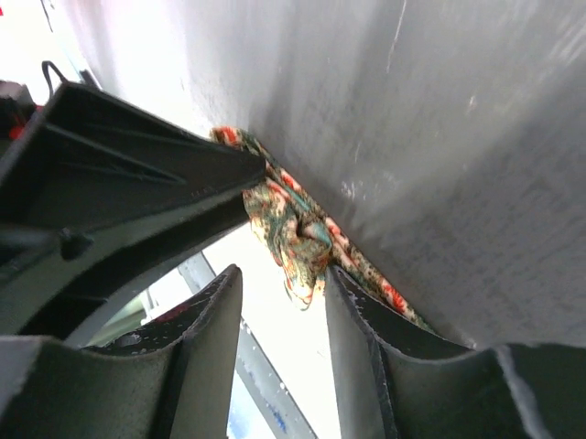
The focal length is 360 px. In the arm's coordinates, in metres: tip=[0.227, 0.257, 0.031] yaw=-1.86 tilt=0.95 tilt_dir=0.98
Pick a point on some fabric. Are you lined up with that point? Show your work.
Fabric: pixel (304, 240)
Spot straight below the gripper: (291, 267)
Offset right in the picture ~ 0.001 m
Offset up in the picture ~ 0.012 m
Picture right, in the arm's axes = (cos(yaw), sin(yaw)) = (cos(-1.86), sin(-1.86)) = (-0.285, -0.958)
Picture up, in the arm's axes = (-sin(yaw), cos(yaw)) = (0.958, -0.285)
Move = offset right * picture right + offset up * picture up = 0.001 * (-0.285, -0.958) + 0.012 * (0.958, -0.285) = (0.011, -0.004) m
Goal = tip + move = (0.227, 0.257) + (0.011, -0.004) = (0.238, 0.253) m
Length of the move = sqrt(0.011**2 + (-0.004)**2) = 0.012 m
Lined up (within 0.02 m)? 0.012 < 0.02, so yes
